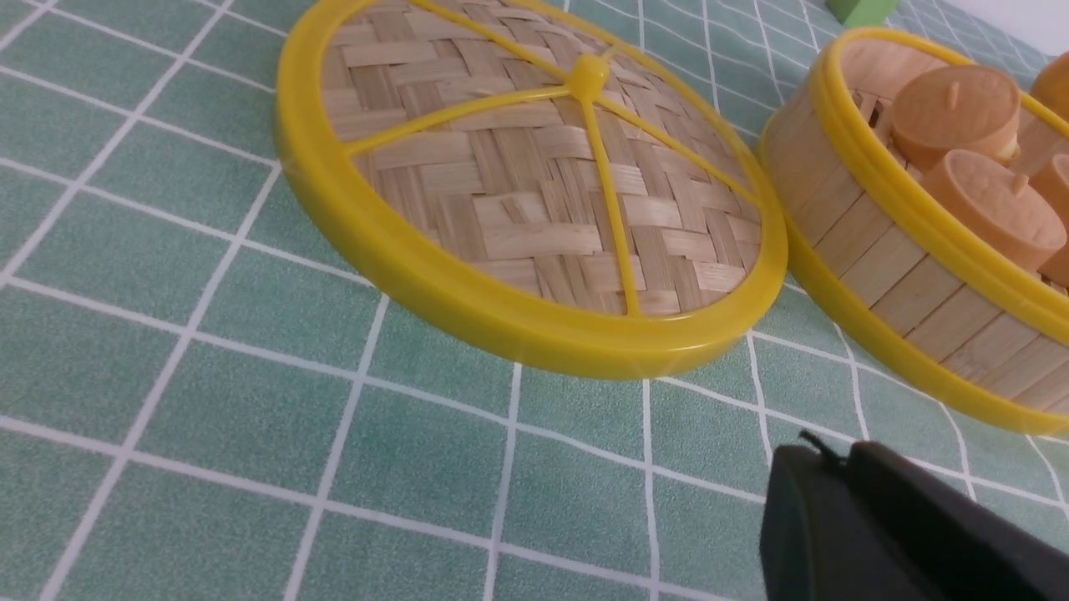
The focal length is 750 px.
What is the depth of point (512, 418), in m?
0.230
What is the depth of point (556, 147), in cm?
27.4
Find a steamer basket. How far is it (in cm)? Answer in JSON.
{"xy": [884, 267], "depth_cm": 31.1}
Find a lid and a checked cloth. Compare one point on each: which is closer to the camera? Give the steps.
Lid: pixel (534, 191), depth: about 26.1 cm
Checked cloth: pixel (209, 401), depth: about 19.5 cm
Depths: 19.5 < 26.1
Closer: checked cloth
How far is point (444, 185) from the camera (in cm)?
25.3
